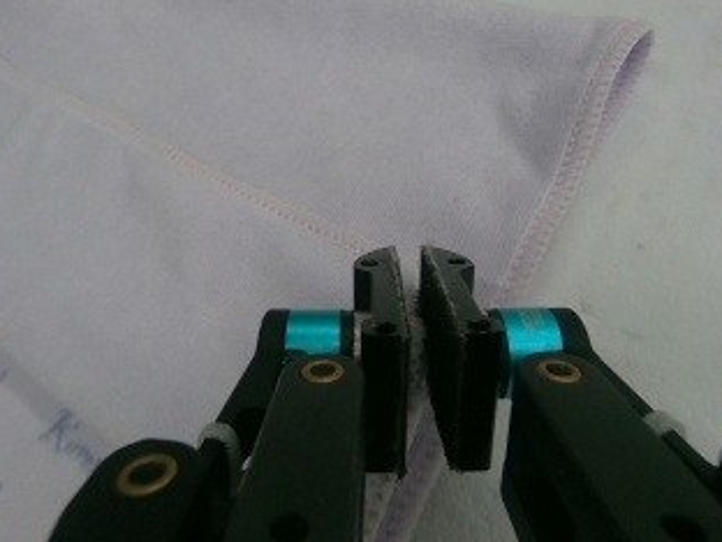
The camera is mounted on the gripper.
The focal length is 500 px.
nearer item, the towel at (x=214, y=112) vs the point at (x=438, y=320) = point at (x=438, y=320)
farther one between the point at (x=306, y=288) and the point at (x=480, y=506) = point at (x=306, y=288)
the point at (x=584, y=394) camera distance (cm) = 6
